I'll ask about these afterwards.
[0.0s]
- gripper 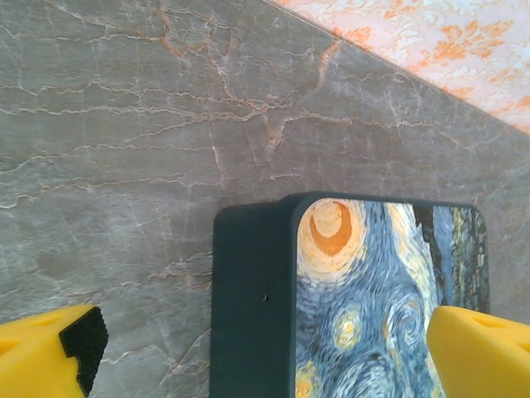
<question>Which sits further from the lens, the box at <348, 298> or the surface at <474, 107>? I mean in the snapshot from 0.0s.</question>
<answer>surface at <474, 107></answer>
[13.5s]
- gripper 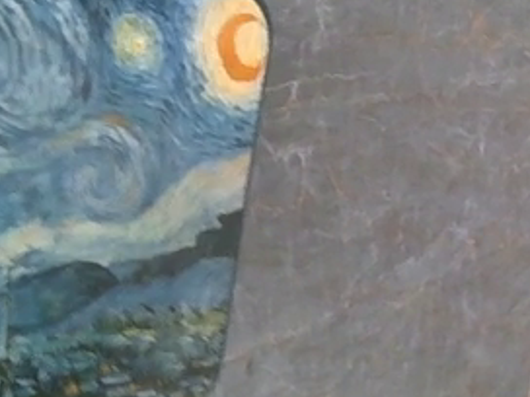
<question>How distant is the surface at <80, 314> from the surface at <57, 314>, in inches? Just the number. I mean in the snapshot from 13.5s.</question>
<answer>0.3</answer>
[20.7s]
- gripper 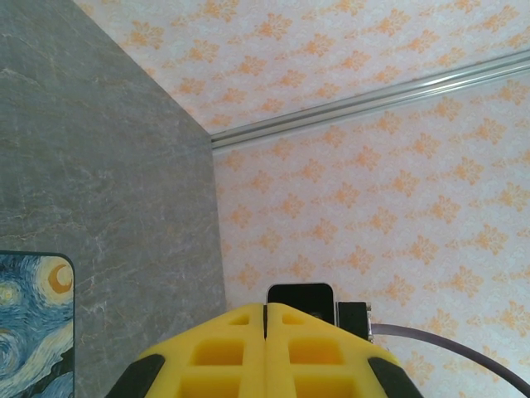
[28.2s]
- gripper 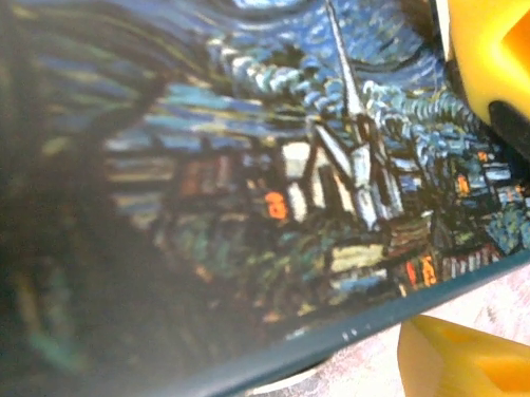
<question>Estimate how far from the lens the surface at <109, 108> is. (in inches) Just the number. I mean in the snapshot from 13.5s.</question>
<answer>7.7</answer>
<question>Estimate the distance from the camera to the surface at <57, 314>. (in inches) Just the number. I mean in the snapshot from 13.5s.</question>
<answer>7.6</answer>
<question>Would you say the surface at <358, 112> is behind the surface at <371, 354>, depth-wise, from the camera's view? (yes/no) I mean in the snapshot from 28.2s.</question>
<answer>no</answer>
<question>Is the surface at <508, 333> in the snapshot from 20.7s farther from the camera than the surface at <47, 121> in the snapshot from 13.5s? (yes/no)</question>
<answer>yes</answer>
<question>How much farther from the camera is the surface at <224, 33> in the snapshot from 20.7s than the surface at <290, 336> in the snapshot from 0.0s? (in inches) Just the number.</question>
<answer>16.2</answer>
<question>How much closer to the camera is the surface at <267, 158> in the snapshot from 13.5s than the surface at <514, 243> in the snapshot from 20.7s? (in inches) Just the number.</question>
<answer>10.0</answer>
